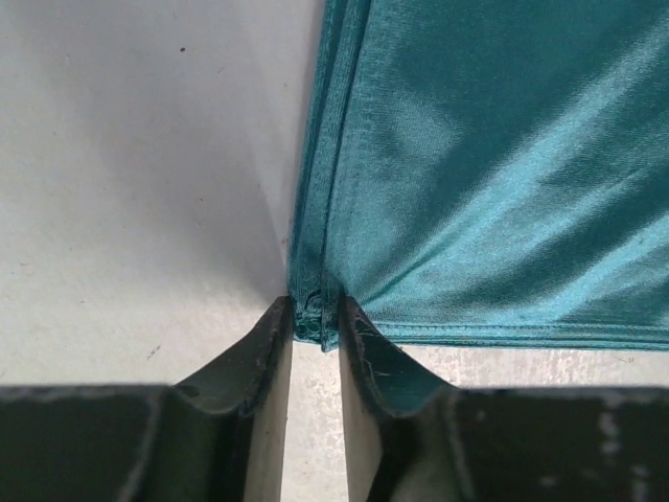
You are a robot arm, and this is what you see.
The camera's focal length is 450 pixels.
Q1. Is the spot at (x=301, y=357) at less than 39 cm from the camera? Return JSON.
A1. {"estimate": true}

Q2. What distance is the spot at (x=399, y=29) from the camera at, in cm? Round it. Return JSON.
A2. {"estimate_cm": 11}

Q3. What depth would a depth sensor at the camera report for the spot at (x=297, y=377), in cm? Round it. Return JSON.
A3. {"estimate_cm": 17}

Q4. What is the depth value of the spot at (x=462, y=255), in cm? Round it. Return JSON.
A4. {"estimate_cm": 15}

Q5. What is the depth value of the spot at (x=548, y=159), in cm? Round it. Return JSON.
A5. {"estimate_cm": 14}

